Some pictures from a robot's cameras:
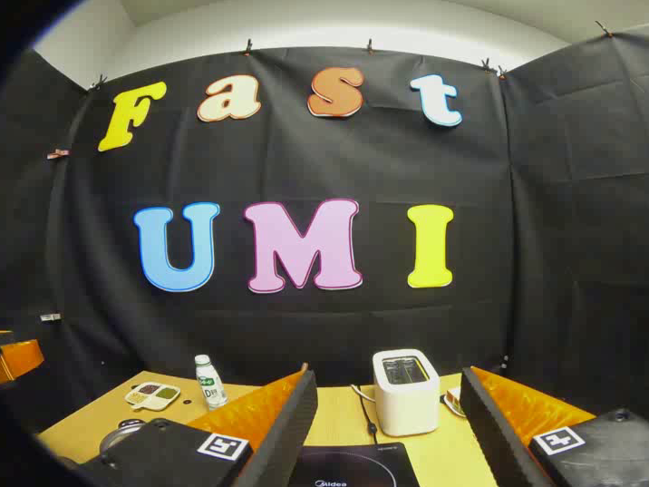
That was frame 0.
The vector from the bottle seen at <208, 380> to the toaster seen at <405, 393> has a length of 0.479 meters.
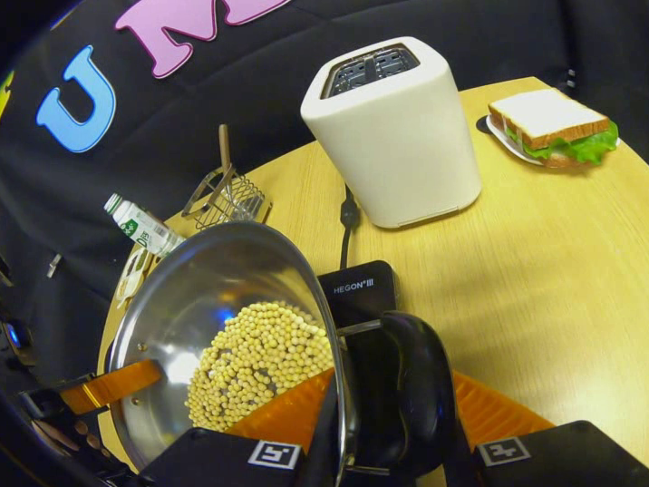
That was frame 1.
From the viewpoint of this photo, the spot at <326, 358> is 0.189 meters away.
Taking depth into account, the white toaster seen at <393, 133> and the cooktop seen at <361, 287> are 0.140 meters apart.
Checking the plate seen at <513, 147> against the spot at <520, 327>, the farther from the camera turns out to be the plate seen at <513, 147>.
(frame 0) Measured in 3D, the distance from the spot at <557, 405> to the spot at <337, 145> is 1.053 meters.
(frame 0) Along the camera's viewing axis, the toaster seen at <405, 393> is 0.497 meters out.
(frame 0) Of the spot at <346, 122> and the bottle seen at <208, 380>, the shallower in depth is the bottle seen at <208, 380>.
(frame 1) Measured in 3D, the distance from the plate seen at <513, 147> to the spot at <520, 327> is 0.227 meters.
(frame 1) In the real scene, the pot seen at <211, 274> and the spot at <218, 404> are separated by 0.135 meters, point to point.
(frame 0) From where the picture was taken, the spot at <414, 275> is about 0.998 meters away.
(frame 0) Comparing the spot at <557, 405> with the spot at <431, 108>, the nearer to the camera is the spot at <557, 405>.
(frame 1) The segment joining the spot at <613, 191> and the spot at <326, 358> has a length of 0.322 meters.
